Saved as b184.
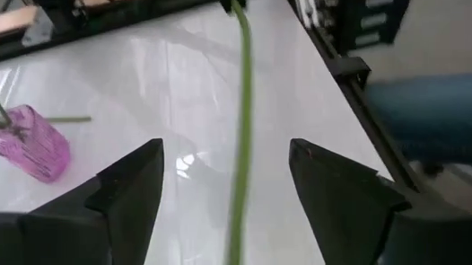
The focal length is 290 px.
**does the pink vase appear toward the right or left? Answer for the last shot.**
left

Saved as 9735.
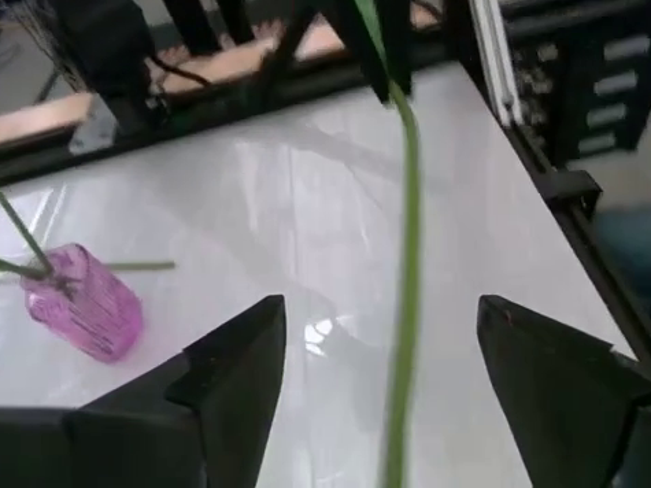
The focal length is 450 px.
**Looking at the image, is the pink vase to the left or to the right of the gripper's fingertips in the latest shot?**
left

